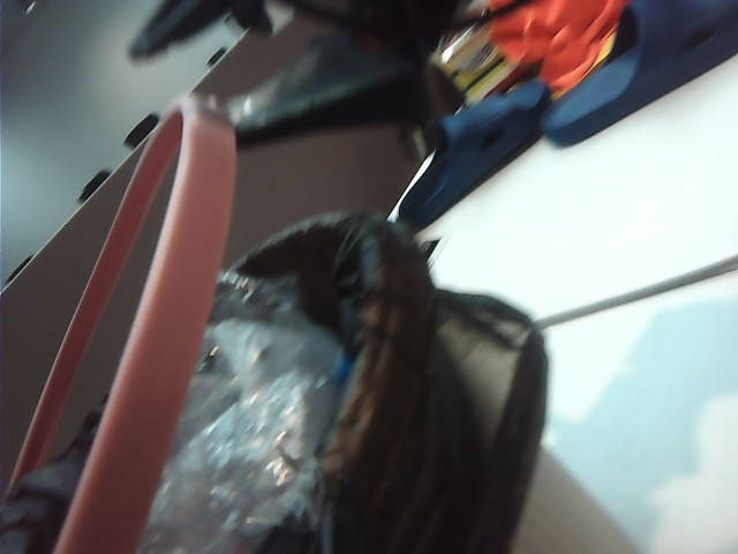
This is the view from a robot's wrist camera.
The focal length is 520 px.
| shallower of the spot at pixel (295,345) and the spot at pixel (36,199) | the spot at pixel (295,345) |
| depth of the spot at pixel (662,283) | 17 inches |
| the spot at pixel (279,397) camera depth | 7 inches |
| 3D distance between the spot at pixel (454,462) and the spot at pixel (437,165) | 25 inches |
